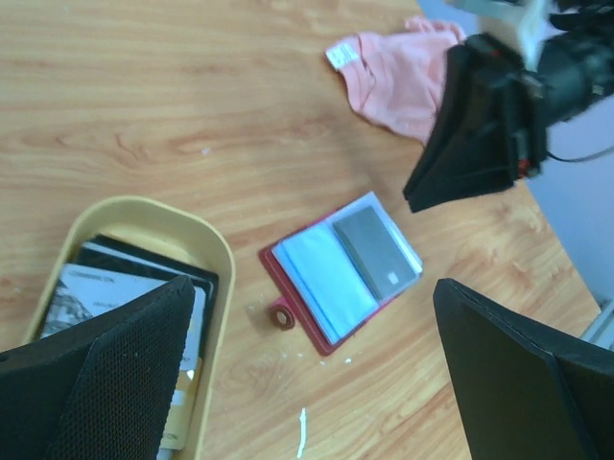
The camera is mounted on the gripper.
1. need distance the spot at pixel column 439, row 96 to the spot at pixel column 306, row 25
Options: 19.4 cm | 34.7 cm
19.4 cm
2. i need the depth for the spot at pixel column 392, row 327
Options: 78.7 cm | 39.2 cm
39.2 cm
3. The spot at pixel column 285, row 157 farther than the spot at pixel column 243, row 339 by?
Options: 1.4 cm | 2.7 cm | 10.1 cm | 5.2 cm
10.1 cm
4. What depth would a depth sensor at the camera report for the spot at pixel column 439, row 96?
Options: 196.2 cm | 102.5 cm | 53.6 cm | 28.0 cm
53.6 cm
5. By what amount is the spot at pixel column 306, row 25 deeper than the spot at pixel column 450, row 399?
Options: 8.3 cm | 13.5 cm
13.5 cm
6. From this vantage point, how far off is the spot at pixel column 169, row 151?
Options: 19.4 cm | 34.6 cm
34.6 cm
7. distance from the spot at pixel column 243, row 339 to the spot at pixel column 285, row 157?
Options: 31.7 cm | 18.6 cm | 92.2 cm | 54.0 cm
18.6 cm
